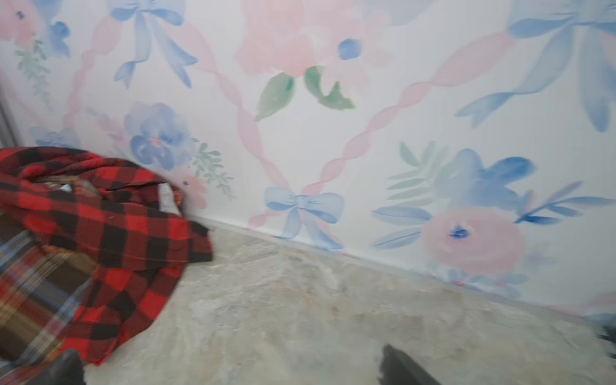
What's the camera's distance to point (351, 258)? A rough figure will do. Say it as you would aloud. Six hundred twelve millimetres.
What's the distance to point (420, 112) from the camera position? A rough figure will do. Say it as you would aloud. Four hundred ninety millimetres.
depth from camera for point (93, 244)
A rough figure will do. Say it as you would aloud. Four hundred three millimetres.
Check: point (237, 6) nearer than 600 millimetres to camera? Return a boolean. True
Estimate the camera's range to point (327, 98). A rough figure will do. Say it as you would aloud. Four hundred ninety-three millimetres.
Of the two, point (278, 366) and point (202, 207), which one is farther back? Point (202, 207).
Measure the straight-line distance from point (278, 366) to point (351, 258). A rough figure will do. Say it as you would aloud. Two hundred forty millimetres.
